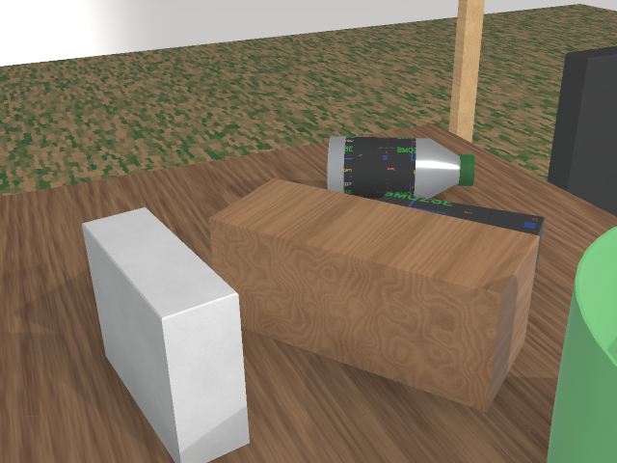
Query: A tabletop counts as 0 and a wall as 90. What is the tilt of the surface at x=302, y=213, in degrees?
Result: 0
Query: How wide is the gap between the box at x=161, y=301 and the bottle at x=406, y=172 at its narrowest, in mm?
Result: 235
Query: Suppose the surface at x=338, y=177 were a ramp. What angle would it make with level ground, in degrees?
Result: 89
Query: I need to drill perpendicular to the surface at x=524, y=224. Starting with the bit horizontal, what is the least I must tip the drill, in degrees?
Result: 90
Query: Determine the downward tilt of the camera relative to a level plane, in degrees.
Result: 27
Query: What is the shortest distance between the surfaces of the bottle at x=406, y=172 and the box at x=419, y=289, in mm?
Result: 127
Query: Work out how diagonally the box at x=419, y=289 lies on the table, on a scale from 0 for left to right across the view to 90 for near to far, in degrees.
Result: 31
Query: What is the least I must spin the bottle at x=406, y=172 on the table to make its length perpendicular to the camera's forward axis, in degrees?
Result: 7
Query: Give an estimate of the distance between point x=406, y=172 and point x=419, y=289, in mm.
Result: 258
